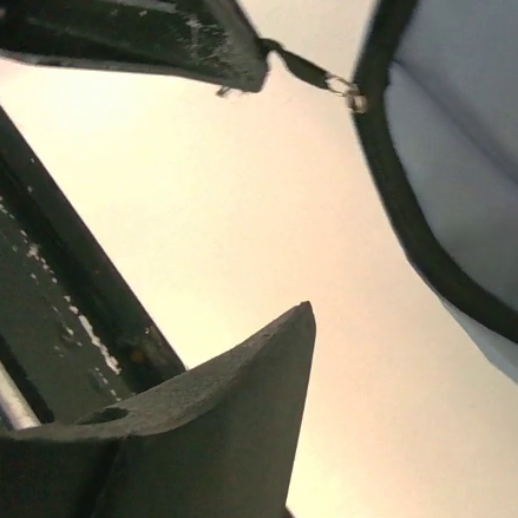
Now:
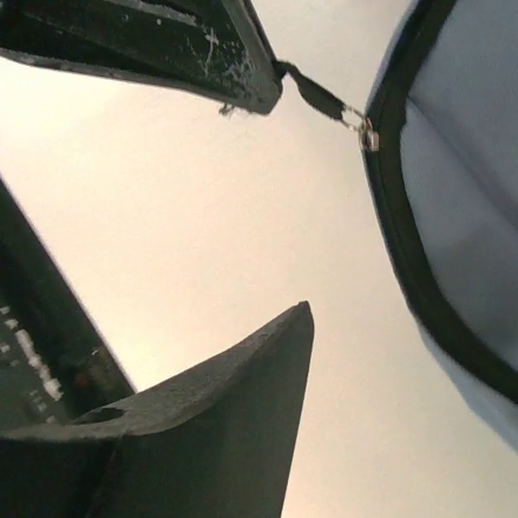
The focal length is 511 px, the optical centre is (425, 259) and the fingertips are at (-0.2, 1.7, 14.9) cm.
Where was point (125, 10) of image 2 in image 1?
[110, 5]
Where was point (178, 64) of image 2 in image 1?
[168, 51]
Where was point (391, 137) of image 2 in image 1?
[376, 98]
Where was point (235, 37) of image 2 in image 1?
[213, 19]
